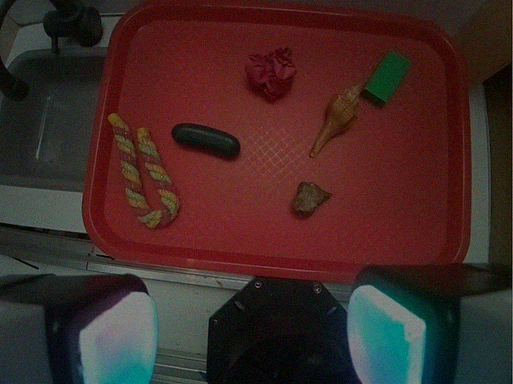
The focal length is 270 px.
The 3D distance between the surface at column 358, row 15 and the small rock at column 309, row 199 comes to 9 in.
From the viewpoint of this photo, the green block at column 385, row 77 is 11 in away.
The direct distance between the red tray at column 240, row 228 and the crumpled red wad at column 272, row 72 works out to 6 in.
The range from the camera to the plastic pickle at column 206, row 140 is 10 in.
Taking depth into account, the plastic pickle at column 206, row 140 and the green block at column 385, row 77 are 8 in apart.
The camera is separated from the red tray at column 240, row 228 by 11 in.
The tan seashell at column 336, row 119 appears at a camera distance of 10 in.
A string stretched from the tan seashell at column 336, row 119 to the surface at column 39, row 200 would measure 14 in.
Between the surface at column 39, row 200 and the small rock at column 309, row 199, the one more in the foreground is the small rock at column 309, row 199.
